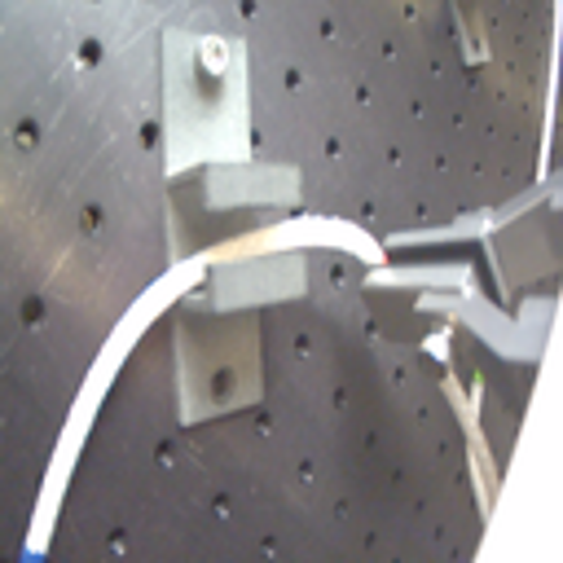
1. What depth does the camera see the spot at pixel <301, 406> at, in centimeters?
15.8 cm
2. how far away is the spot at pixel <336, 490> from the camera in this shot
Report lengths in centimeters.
16.9 cm
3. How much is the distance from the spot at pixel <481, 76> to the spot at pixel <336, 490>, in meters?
0.181 m
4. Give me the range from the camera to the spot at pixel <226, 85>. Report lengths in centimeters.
13.4 cm
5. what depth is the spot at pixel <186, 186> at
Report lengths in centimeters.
11.6 cm
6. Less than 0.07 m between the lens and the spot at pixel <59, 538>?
No
